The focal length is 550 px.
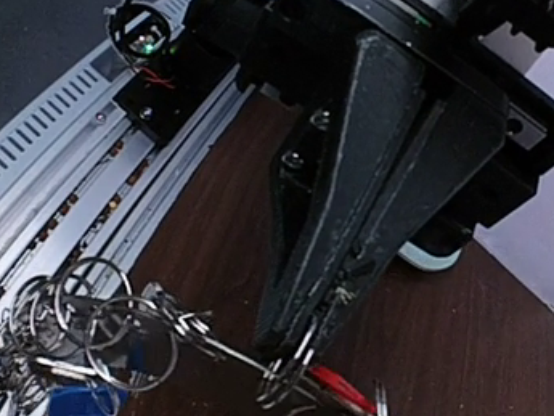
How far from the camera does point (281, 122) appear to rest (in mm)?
635

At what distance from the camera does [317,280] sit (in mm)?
115

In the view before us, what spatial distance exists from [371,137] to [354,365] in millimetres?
456

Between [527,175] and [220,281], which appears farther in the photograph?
[220,281]

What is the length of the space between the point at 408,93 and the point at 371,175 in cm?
2.4

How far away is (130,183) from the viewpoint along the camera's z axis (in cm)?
48.1

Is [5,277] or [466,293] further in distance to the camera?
[466,293]

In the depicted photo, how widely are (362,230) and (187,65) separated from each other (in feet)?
1.491

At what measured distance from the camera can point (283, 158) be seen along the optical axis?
16.2cm

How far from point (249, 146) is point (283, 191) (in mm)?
436

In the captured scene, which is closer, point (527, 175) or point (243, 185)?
point (527, 175)

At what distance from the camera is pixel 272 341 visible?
11.3cm

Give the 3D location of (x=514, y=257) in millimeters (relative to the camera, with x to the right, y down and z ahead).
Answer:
(408, 92, 880)

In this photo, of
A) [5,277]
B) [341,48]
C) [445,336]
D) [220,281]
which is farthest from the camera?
[445,336]

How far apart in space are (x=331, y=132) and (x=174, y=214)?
0.386 metres

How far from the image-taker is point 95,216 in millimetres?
446

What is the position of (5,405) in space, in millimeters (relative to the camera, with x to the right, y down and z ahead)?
(-195, 139, 340)

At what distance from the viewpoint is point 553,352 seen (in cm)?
78.0

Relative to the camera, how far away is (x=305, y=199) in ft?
0.507

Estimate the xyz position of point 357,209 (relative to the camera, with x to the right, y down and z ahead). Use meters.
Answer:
(0.018, 0.000, 0.119)

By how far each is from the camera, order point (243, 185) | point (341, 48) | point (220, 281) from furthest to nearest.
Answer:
point (243, 185)
point (220, 281)
point (341, 48)

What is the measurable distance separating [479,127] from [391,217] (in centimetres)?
3.5

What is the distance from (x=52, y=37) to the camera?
482 mm
